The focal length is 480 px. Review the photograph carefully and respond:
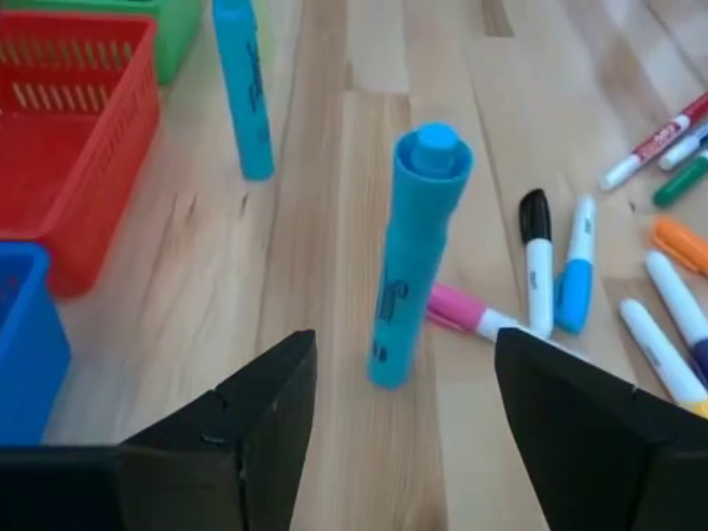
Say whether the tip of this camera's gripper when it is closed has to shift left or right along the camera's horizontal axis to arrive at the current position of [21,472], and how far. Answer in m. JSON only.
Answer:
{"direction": "left", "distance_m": 0.038}

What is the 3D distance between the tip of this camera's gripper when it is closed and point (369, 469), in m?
0.089

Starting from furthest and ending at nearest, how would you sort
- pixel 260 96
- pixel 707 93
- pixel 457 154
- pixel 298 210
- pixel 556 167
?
pixel 707 93 > pixel 556 167 > pixel 298 210 > pixel 260 96 > pixel 457 154

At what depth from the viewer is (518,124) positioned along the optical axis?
30.3cm

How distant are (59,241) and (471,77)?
0.274 meters

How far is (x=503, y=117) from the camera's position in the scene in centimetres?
30.7

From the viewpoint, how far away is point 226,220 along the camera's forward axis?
9.78 inches

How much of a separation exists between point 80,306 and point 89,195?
52 mm

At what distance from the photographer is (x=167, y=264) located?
0.231 m

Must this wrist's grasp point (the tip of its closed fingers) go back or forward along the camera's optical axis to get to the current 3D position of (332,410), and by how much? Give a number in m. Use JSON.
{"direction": "forward", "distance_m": 0.081}

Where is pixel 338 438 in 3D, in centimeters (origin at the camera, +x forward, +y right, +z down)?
(18.4, -0.6, 6.7)

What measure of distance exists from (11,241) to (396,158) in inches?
5.53

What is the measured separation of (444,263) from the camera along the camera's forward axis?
9.28 inches

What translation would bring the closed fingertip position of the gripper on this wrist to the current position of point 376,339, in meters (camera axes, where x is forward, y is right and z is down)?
(0.063, -0.005, 0.007)

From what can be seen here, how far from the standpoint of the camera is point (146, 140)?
0.272 m

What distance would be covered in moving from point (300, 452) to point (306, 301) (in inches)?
5.23

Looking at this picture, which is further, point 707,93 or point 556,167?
point 707,93

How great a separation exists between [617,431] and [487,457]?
0.129 m

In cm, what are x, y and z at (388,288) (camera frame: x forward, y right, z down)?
(14.5, 1.1, 0.7)

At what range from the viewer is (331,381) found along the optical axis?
198 mm

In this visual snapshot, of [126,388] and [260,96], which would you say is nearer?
[126,388]

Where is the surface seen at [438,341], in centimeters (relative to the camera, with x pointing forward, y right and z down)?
(21.0, 3.8, 3.4)

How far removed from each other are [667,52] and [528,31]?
0.108 m

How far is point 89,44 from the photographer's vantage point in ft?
0.862

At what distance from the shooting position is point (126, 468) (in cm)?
3.7

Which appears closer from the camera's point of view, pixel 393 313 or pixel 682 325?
pixel 393 313

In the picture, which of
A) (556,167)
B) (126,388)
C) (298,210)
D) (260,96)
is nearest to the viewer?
(126,388)
